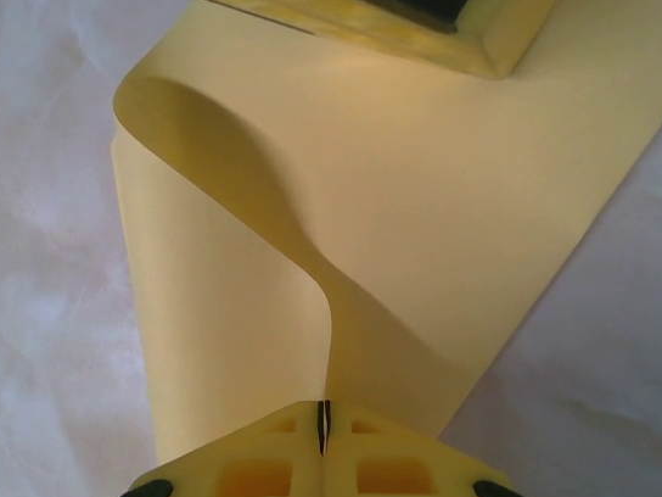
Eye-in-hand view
(1) For my depth test, please say which of the point at (549, 27) and the point at (12, 0) is the farther object.
Solution: the point at (12, 0)
(2) From this vantage point, how far off is the point at (355, 148)?
Solution: 99 mm
(3) Find out if the point at (280, 253) is farther than 180 mm from the camera
Solution: no
(4) What's the camera's distance to the point at (178, 255)?
Solution: 109 mm
(5) How far away from the viewer does the point at (168, 182) sit?
Solution: 110 mm
